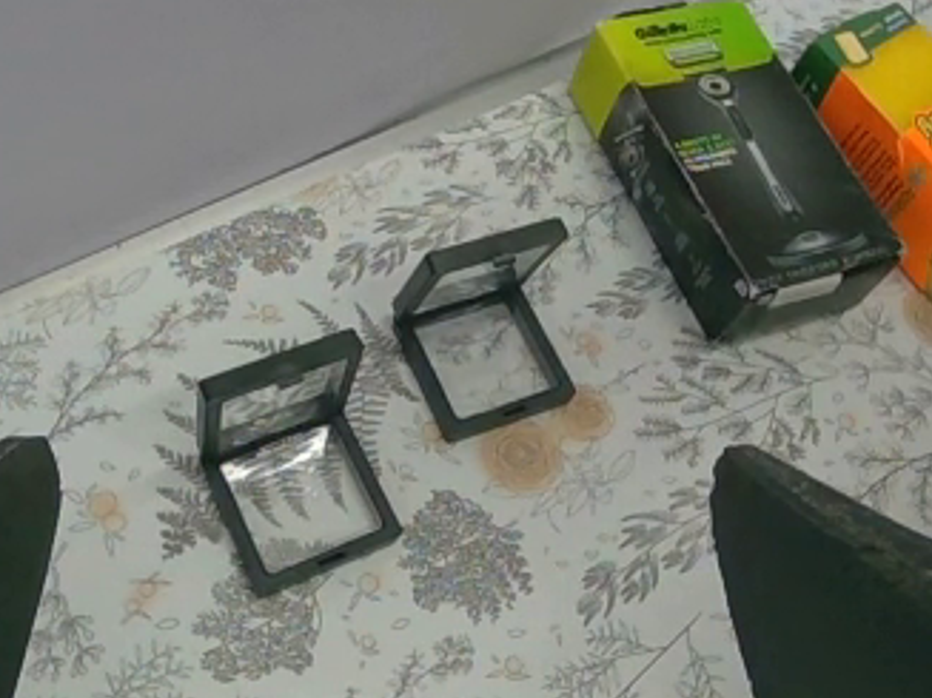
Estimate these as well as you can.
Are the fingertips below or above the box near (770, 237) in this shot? below
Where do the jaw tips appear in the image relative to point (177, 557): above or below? above
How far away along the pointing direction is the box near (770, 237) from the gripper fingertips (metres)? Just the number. 0.261
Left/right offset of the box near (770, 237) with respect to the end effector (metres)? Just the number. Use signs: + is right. 0.164
